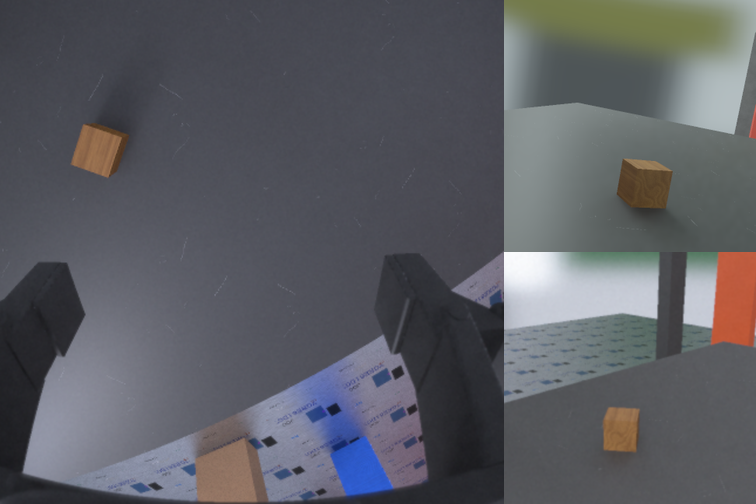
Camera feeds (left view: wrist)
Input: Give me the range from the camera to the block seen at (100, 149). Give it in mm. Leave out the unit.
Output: 346
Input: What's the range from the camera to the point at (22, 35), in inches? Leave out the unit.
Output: 12.6
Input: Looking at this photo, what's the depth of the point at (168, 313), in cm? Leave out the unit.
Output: 47.6
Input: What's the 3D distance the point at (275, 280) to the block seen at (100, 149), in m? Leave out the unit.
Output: 0.274
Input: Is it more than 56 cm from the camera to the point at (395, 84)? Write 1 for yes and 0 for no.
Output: 0
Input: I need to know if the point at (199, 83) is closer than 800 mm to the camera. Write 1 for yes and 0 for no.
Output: 1
